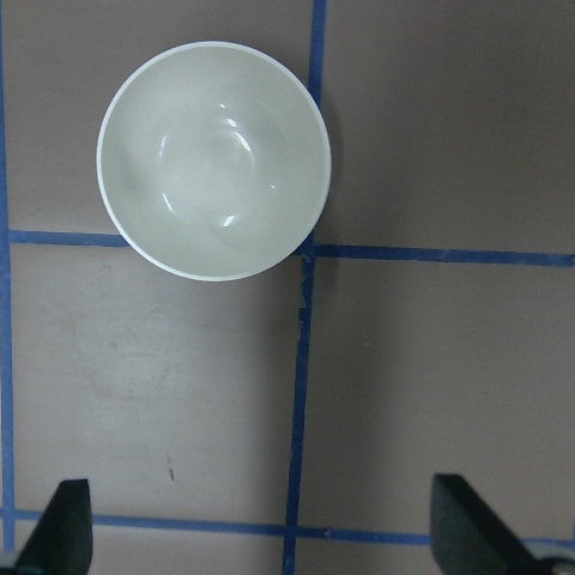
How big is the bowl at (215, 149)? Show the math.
True size ≈ 15.8 cm
Edge pixels: (213, 42), (213, 280)
Size in the image = 280 - 42 = 238 px
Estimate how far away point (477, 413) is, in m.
0.463
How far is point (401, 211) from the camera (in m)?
0.431
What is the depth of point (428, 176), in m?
0.424
